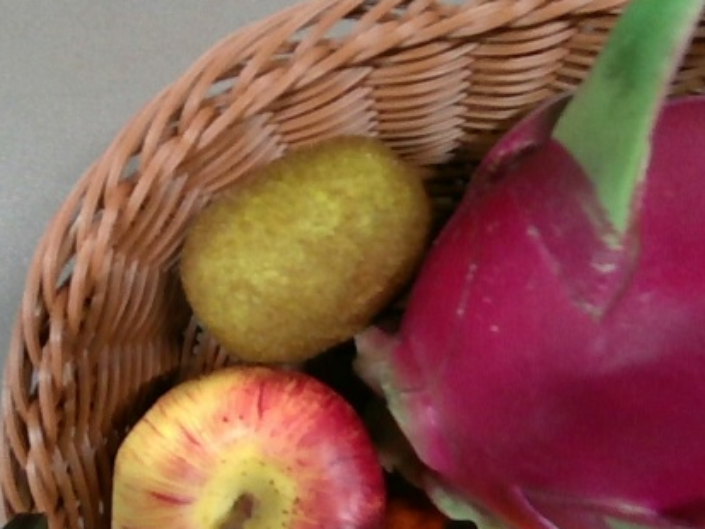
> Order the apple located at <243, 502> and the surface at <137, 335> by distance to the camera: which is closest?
apple located at <243, 502>
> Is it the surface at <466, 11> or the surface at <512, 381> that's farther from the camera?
surface at <466, 11>
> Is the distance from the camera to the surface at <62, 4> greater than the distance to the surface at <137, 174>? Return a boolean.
true
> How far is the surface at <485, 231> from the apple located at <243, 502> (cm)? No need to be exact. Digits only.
8
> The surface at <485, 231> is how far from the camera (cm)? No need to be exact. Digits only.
15
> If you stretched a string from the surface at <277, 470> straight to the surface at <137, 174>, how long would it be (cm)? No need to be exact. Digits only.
8
